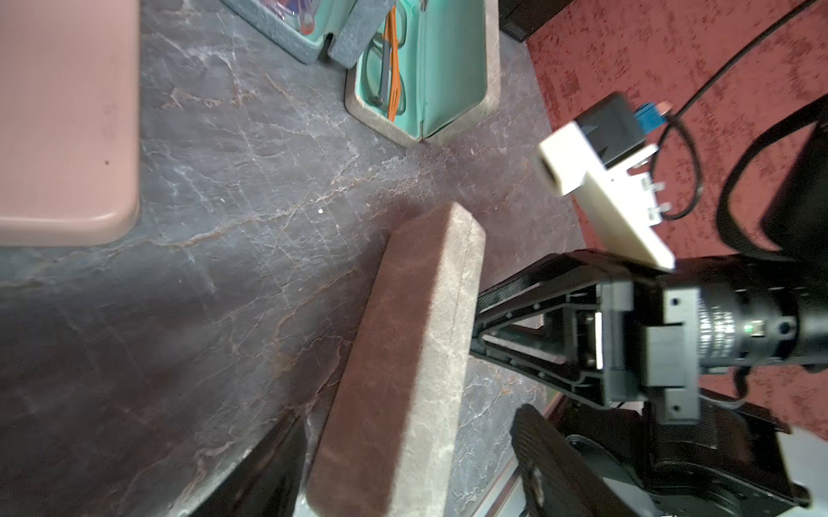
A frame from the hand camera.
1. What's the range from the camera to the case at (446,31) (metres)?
approx. 0.249 m
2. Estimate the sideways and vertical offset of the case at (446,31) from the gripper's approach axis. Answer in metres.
right: 0.031 m and up: 0.137 m
